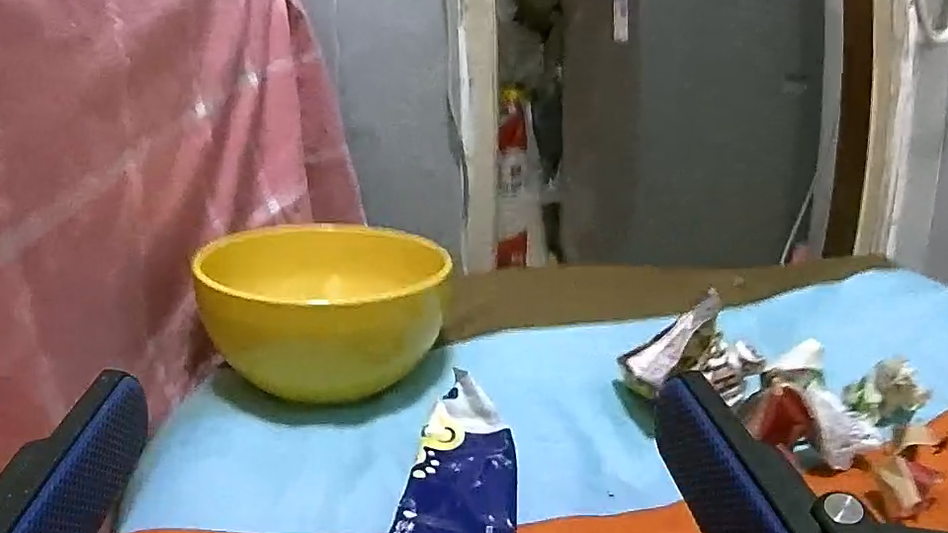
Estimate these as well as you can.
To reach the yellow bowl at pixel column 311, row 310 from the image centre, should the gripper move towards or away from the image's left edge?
towards
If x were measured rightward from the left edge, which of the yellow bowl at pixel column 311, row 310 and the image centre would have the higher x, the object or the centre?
the centre
